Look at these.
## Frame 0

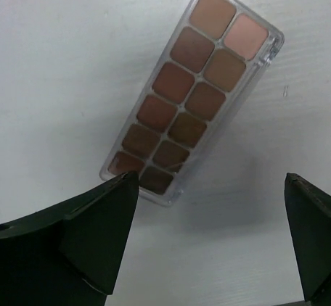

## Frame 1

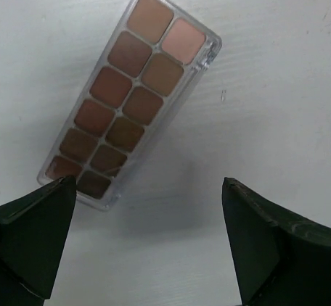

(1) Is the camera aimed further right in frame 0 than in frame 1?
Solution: no
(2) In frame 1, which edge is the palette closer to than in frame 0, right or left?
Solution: left
